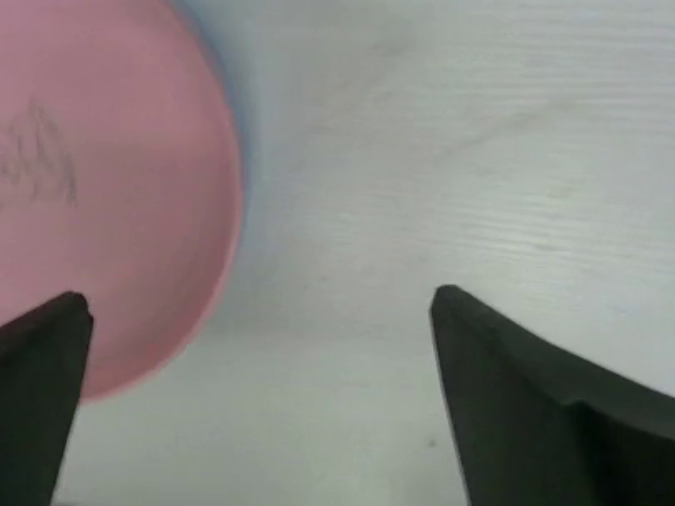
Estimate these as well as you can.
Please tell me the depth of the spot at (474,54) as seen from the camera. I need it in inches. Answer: 10.0
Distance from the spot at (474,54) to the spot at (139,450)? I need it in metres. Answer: 0.247
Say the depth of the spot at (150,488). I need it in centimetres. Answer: 34.2
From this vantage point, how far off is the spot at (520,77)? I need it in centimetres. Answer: 25.7
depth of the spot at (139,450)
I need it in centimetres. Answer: 33.3
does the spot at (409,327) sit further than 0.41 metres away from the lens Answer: No
